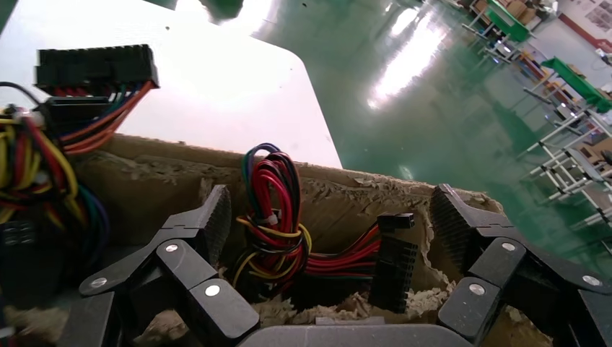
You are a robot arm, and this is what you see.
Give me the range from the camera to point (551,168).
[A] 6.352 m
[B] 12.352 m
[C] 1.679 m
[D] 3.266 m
[D]
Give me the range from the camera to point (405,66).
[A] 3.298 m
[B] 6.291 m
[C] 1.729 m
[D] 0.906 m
[A]
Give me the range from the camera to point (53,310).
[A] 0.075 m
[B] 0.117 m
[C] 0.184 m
[B]
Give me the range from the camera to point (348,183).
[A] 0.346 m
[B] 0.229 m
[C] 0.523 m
[B]
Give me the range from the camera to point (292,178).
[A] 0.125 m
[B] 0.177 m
[B]
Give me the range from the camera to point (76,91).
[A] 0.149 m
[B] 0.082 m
[A]
